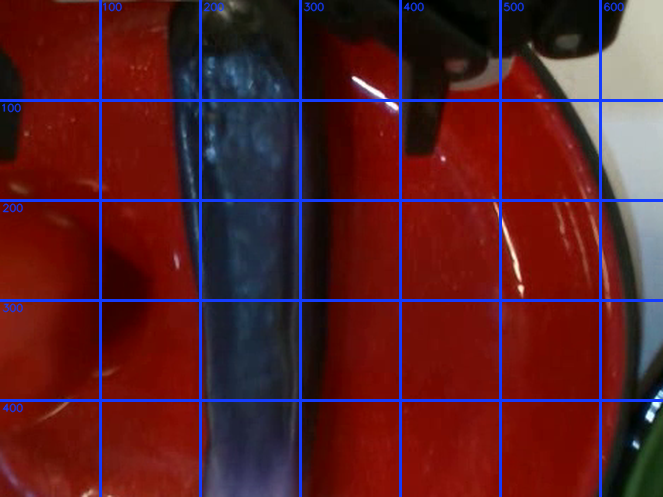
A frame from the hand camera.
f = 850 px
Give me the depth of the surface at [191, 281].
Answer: 0.27m.
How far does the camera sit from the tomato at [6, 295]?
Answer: 0.23m.
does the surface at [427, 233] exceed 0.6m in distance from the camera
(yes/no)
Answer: No.
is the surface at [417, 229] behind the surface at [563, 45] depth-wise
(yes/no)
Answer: Yes.
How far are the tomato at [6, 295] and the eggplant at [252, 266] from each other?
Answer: 0.06m.
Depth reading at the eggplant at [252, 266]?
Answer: 0.23m.
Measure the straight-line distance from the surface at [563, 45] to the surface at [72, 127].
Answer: 0.19m.
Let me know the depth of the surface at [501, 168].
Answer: 0.24m.
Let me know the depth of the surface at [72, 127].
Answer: 0.27m.
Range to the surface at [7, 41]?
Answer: 0.27m.
